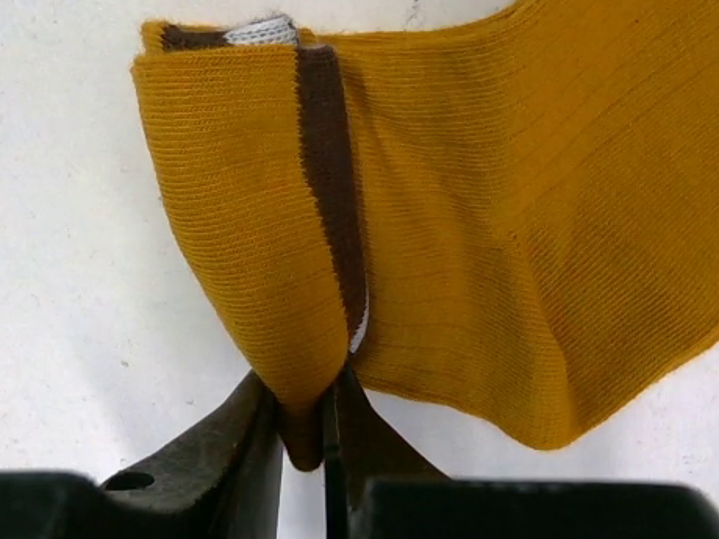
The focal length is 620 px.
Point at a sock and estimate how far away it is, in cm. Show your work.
Location: (555, 185)
Endpoints: (478, 22), (573, 439)
Span in the image = sqrt((573 - 478)^2 + (439 - 22)^2) = 428 px
True span ≈ 9.2 cm
Depth = focal length * true span / span in the image = 620 * 9.2 / 428 = 13.3 cm
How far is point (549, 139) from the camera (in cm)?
12.0
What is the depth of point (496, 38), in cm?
11.0
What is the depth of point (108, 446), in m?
0.16
